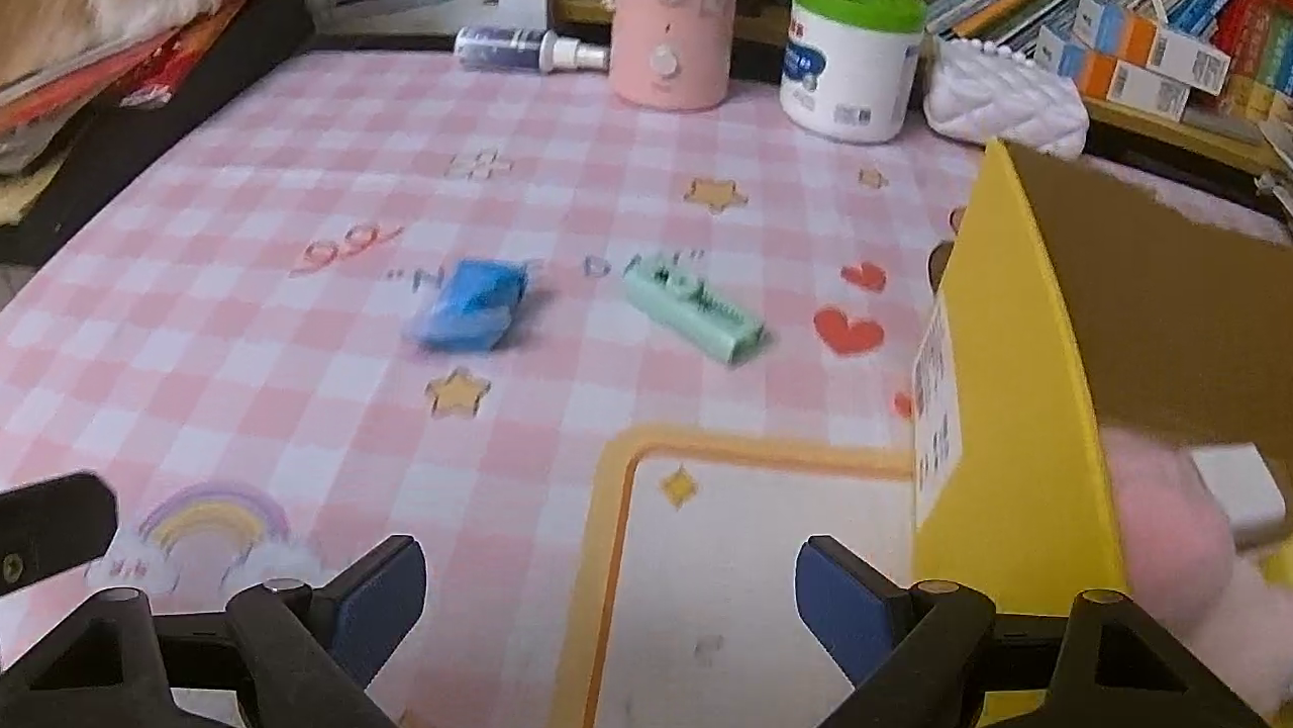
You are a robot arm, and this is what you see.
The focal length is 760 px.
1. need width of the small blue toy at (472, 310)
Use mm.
Maybe 49mm.
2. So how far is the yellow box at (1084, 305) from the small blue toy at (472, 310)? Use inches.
I get 10.1in.
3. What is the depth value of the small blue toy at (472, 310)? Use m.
Maybe 0.312m.
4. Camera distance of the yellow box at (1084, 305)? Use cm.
Looks like 26.7cm.
